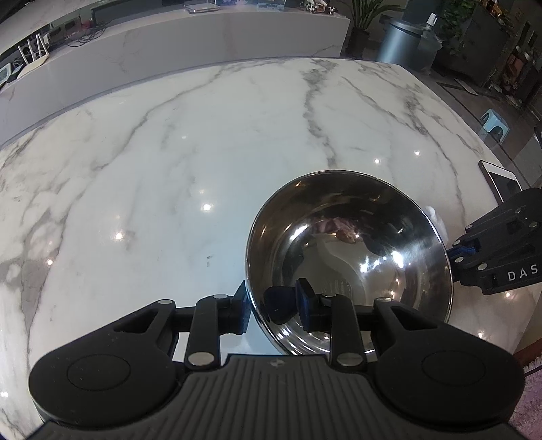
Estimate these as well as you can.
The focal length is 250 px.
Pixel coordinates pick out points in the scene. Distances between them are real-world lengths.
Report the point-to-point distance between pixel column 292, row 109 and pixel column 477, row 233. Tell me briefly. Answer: About 26.4 centimeters apart.
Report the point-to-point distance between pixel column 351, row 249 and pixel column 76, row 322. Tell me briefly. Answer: About 22.9 centimeters apart.
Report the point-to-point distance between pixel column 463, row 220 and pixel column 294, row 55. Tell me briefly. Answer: About 146.5 centimeters apart.
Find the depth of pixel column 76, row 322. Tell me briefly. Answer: That's 14.9 centimeters.
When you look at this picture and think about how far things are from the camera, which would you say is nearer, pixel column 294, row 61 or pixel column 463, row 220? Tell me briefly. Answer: Pixel column 463, row 220, it seems.
